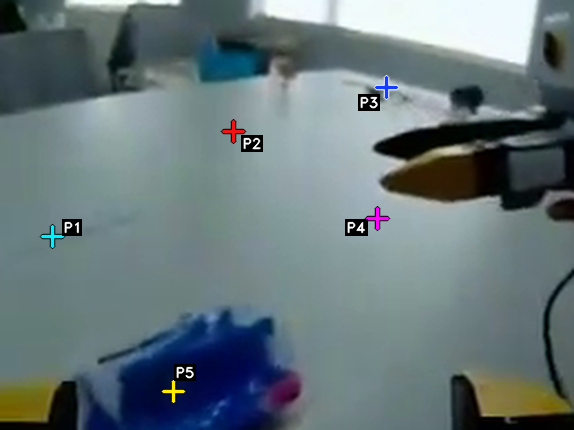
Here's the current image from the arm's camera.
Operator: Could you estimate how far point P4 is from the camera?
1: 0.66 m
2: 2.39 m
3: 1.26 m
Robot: 1
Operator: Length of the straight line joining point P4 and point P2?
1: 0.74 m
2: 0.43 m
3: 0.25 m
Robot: 2
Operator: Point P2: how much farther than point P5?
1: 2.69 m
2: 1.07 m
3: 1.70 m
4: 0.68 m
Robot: 4
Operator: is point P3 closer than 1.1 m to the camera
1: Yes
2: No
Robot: 2
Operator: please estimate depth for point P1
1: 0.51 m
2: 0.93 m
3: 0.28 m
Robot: 1
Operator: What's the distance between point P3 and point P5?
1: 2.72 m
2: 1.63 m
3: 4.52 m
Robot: 2
